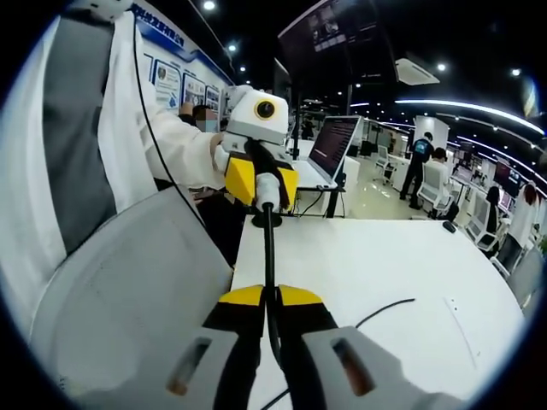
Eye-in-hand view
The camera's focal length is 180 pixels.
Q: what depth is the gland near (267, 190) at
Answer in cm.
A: 13.2 cm
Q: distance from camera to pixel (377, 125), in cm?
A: 467.6 cm
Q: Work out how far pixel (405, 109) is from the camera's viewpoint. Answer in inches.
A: 157.4 in
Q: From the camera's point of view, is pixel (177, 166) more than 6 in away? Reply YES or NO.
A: YES
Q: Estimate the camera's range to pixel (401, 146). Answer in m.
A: 4.442 m
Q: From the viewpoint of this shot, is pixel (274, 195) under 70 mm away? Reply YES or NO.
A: NO
